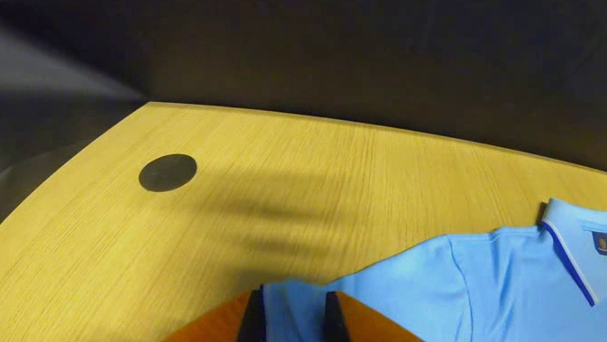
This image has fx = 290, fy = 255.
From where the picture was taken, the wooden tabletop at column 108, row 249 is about 6.2 inches away.
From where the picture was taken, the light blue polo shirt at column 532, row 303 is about 4.8 inches away.
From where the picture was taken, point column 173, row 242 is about 6.7 inches away.
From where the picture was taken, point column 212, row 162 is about 9.0 inches away.
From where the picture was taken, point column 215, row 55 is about 8.7 inches away.
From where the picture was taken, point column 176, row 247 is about 6.5 inches away.
